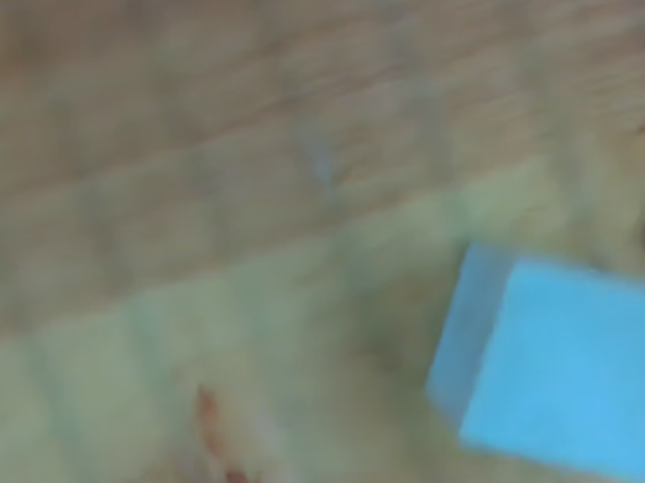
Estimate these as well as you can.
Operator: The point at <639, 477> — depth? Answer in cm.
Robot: 32.7
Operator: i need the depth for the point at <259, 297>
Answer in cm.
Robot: 37.0
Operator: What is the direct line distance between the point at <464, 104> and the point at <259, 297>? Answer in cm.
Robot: 9.7
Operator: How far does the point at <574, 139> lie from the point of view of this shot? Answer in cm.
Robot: 37.2
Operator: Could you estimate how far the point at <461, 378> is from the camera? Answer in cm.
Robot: 33.6
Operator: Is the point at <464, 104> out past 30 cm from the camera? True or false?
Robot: true
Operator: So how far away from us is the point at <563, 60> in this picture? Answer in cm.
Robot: 36.8
